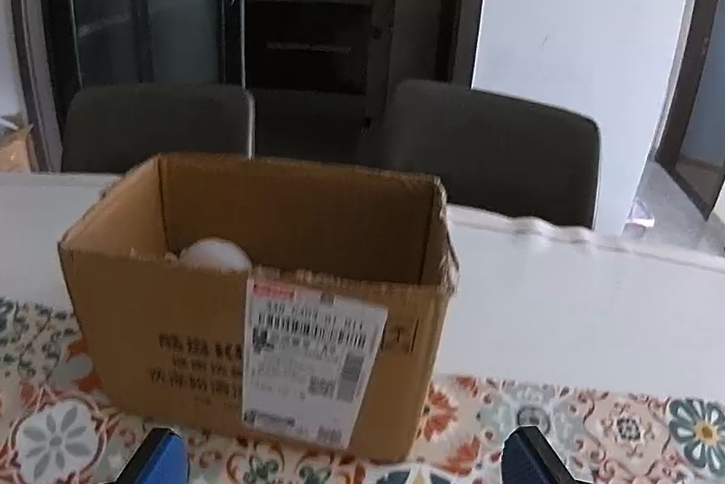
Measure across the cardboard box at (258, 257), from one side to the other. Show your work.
True size: about 20.2 cm
Opposite edges: (228, 434), (275, 161)
Size in the image = sqrt((275 - 228)^2 + (434 - 161)^2) = 277 px
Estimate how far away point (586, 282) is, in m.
0.529
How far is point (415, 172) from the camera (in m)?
0.791
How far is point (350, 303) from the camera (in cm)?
24.9
